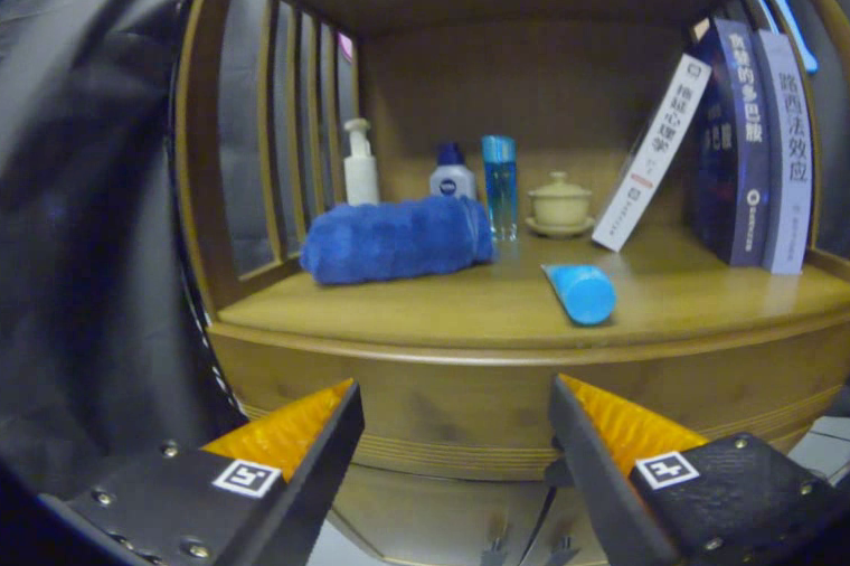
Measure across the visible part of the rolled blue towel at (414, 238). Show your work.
Real span ≈ 16.5 cm
Edge pixels: (300, 249), (490, 231)
Apparent span = √((490 - 300)² + (249 - 231)²) = 191 px
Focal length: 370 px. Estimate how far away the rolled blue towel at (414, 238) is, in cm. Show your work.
Depth = focal length × real span / apparent span = 370 × 16.5 / 191 = 32.0 cm
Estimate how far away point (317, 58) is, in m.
0.375
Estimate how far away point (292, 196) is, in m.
0.365
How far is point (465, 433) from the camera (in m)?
0.202
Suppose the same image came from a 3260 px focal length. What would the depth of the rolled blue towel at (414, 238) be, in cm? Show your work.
Depth = focal length × real span / apparent span = 3260 × 16.5 / 191 = 281.6 cm
